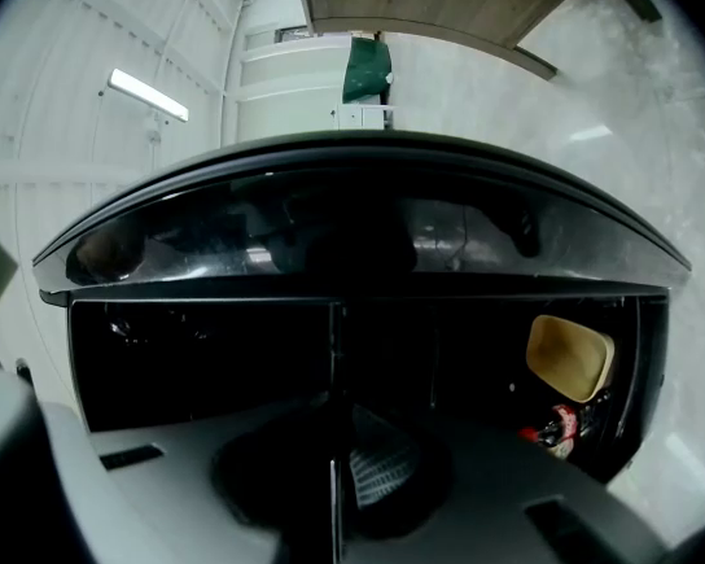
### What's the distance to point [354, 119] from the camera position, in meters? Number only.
2.139

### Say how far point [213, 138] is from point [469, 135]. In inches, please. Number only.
138.0

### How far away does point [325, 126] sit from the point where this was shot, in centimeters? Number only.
258.3

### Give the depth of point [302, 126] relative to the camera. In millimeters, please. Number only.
2570

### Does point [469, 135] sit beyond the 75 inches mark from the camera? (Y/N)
N

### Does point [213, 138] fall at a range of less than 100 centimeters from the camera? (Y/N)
N

